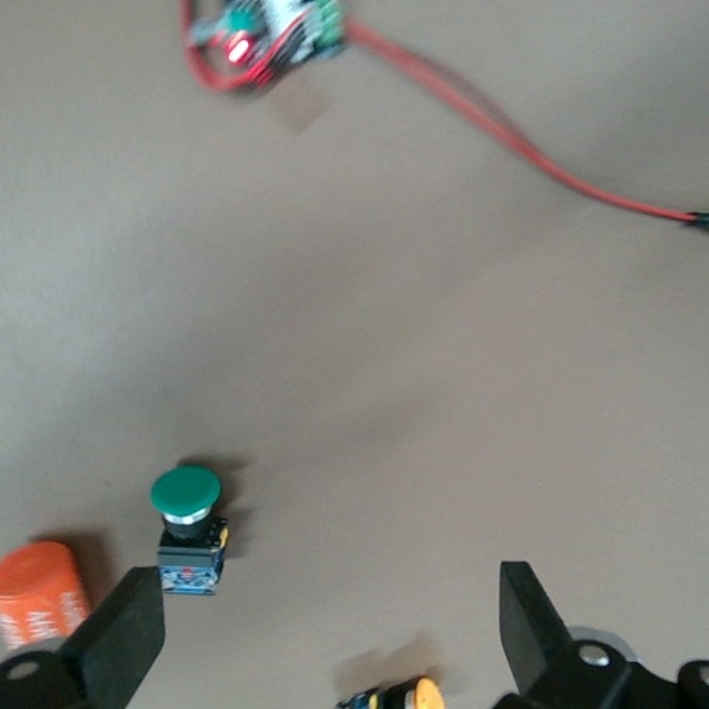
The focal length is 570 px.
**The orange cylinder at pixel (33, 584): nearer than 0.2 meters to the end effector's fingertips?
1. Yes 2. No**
2.

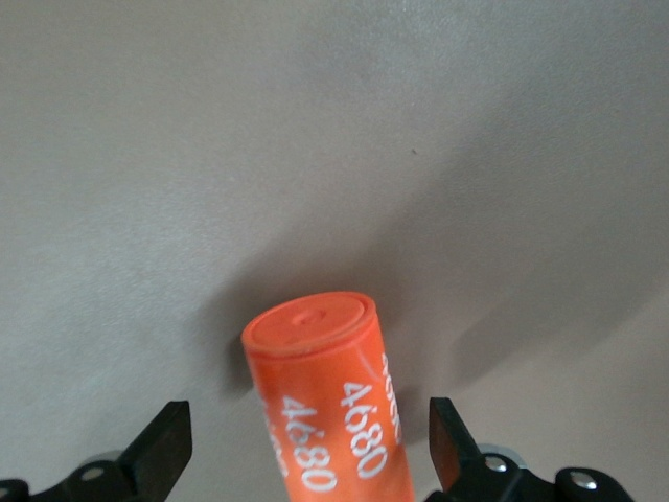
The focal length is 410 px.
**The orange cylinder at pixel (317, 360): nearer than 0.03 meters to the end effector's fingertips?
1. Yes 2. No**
2.

